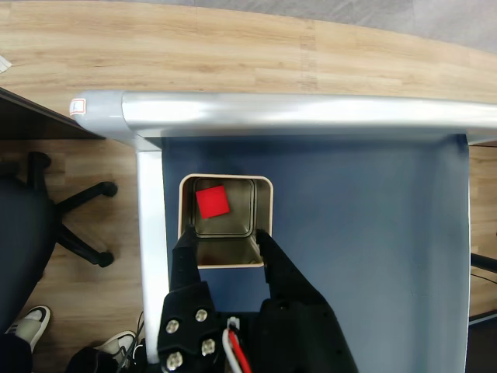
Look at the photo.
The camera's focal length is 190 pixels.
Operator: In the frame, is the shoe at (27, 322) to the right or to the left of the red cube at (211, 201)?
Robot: left
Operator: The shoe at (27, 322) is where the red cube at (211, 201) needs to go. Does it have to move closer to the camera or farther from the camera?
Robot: farther
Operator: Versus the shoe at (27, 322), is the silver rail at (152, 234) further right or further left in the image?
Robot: right
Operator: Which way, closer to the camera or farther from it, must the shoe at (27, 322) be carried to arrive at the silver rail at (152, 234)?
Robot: closer
